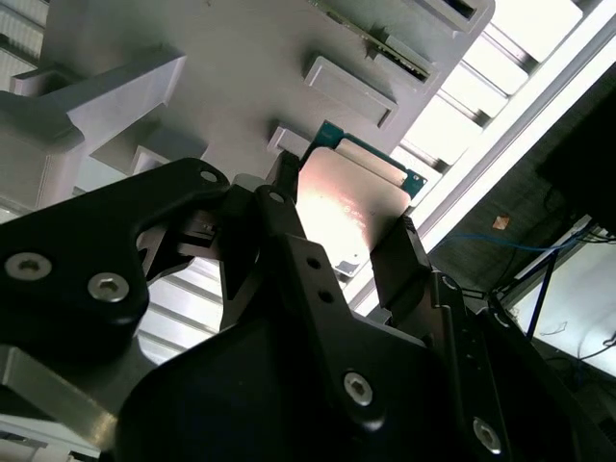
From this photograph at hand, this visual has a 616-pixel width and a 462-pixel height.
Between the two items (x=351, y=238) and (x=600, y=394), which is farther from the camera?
(x=600, y=394)

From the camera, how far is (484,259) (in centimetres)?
134.8

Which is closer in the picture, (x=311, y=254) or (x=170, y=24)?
(x=311, y=254)

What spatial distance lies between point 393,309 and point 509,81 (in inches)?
7.40

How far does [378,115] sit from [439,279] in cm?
14.5

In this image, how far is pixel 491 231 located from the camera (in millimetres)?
1286

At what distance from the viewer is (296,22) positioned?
21.4cm

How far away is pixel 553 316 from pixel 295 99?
55.67 inches

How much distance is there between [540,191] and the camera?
1196 mm

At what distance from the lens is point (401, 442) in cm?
6.4

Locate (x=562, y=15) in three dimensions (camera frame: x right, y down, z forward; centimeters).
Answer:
(14.7, -12.2, 21.7)

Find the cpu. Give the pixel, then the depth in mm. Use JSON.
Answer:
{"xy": [346, 203], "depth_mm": 145}

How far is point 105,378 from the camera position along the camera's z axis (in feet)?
0.20

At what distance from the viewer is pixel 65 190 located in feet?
0.41

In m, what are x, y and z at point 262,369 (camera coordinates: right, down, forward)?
(-0.008, 0.025, 0.067)

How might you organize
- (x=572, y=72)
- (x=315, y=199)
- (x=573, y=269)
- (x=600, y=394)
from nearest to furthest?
(x=315, y=199) < (x=572, y=72) < (x=573, y=269) < (x=600, y=394)

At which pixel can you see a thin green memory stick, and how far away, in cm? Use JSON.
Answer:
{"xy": [372, 39], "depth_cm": 20.6}

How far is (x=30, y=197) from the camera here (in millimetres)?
119

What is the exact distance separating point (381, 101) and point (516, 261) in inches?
51.20
